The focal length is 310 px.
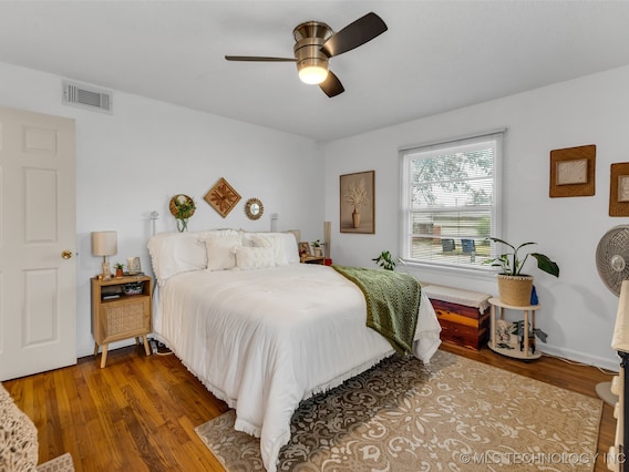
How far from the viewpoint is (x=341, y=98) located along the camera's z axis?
3.25 meters

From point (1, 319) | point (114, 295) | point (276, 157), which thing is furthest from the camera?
point (276, 157)

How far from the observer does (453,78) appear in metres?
2.81

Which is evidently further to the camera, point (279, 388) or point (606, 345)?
point (606, 345)

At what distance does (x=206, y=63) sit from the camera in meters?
2.51

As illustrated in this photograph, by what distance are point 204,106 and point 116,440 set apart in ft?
10.4

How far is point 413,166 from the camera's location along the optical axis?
4094 millimetres

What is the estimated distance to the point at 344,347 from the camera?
2.03 m

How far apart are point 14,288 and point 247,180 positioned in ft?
8.40

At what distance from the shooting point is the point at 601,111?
275cm

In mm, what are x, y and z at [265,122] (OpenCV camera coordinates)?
(-663, -1512, 4052)

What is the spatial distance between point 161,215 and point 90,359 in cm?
153

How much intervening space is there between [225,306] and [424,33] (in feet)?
7.61

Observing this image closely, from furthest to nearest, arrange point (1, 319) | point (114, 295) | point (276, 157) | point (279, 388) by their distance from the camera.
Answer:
point (276, 157), point (114, 295), point (1, 319), point (279, 388)

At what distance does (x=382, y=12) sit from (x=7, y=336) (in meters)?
3.65

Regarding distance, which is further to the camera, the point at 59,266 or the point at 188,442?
the point at 59,266

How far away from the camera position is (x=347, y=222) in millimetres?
4833

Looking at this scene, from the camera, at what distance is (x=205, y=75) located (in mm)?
2726

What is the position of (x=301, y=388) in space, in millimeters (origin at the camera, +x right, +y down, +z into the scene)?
(-74, 855, 1714)

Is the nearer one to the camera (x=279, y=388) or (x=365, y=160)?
(x=279, y=388)

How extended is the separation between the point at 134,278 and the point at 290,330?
6.37 feet

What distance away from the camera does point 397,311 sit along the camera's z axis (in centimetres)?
245

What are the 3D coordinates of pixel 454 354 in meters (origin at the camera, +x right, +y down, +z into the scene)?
(1.37, 1.15, 3.02)
